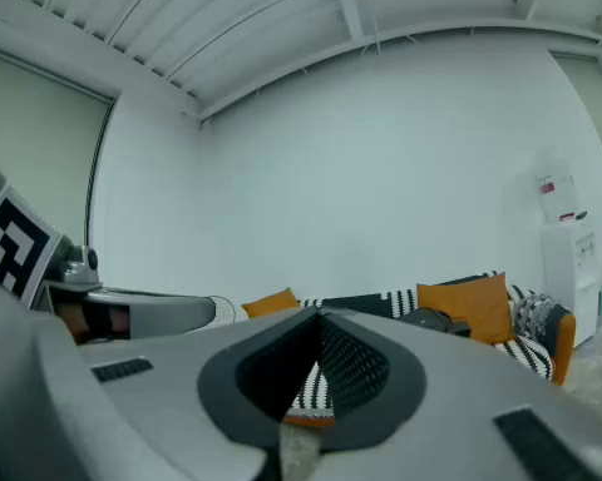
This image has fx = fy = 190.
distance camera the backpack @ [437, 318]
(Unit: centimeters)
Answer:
Approximately 82.7 centimeters
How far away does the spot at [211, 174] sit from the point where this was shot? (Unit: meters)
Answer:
Approximately 1.912 meters
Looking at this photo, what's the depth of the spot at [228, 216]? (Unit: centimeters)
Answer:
Approximately 179.5 centimeters
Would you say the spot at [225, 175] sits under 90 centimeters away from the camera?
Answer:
No
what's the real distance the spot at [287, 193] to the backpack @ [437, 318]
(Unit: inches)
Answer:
Approximately 52.8 inches
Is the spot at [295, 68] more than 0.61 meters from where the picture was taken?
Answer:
Yes
